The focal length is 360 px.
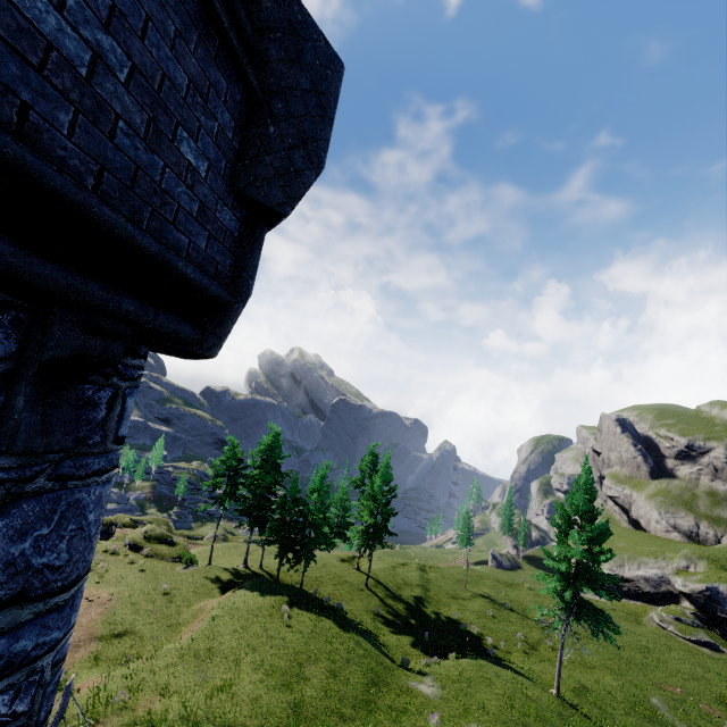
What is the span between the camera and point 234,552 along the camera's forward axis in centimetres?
4134

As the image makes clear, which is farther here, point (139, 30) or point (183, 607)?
point (183, 607)

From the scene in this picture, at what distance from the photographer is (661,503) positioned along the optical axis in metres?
58.4

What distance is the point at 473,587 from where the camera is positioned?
135ft

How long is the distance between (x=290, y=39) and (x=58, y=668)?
5.48 metres

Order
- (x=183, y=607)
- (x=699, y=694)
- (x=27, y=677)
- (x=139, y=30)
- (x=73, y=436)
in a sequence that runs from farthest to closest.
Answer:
(x=699, y=694)
(x=183, y=607)
(x=27, y=677)
(x=73, y=436)
(x=139, y=30)

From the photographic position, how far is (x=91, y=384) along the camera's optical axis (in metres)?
2.55

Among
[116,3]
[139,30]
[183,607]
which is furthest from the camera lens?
[183,607]

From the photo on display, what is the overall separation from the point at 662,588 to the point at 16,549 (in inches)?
2432

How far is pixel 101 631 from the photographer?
74.6 ft

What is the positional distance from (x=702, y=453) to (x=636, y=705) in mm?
52240

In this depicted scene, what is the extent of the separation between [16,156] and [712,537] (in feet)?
252

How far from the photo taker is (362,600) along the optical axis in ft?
111

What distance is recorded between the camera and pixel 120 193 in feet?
6.51

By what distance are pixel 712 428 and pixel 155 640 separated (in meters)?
85.1

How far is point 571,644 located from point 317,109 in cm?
4409

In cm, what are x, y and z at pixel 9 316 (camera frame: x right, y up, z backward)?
(-193, 26, -199)

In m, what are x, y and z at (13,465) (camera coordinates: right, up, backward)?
(-2.05, -0.59, -2.12)

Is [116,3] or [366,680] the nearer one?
[116,3]

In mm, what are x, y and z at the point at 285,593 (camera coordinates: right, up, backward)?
(-5930, -17531, -27703)

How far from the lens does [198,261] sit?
8.89ft

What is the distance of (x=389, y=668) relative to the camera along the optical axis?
72.1ft
